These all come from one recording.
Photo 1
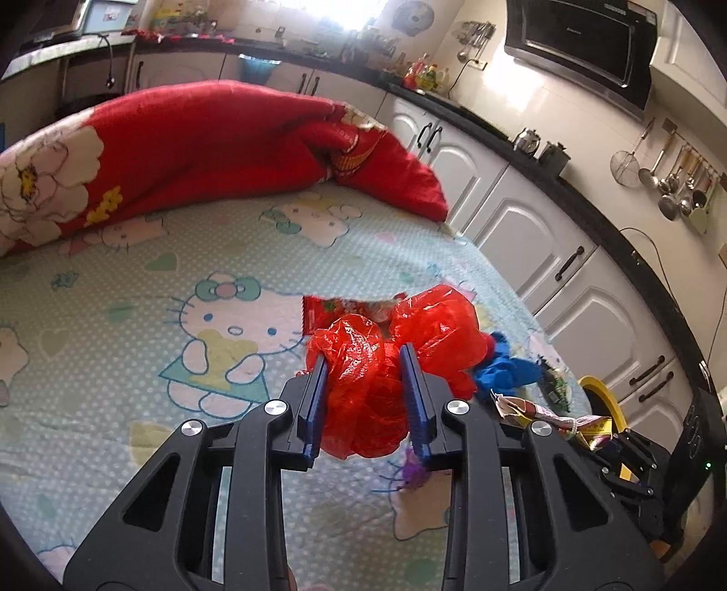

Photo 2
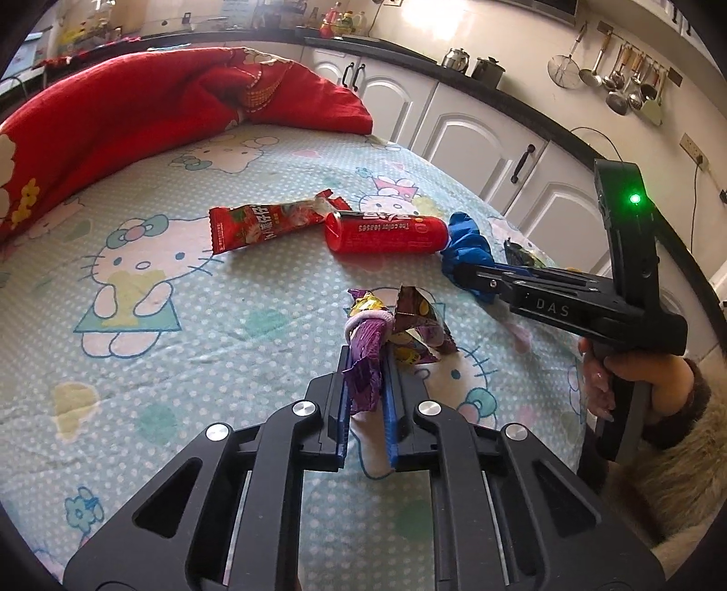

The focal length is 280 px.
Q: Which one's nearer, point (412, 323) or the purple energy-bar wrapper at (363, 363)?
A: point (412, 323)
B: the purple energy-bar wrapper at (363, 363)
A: B
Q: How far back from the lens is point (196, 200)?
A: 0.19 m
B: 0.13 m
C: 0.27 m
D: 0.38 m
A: A
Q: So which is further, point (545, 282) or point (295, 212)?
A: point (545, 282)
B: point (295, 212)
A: B
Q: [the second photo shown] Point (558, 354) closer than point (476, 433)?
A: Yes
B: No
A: B
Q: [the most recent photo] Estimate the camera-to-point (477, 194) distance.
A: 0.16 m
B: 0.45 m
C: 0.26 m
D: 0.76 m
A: D
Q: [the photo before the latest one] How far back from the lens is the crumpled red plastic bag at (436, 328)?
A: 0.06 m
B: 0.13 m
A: B
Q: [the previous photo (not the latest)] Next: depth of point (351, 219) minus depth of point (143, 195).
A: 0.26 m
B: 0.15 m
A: B
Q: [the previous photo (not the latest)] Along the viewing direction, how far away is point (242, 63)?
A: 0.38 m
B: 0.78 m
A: B
